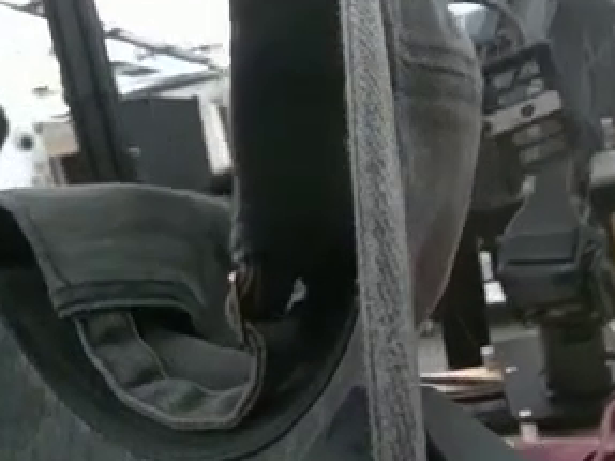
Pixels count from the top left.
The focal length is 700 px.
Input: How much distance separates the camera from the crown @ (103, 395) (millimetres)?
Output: About 173 mm.
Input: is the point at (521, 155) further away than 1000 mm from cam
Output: no
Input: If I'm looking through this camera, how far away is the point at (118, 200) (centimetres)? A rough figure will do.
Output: Its depth is about 19 cm.
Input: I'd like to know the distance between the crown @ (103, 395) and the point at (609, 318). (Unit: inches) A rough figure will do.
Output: 20 in or so.
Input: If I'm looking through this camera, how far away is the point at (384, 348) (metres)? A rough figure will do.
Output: Looks like 0.08 m.
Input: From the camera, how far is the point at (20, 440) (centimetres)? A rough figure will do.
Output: 17 cm, roughly.
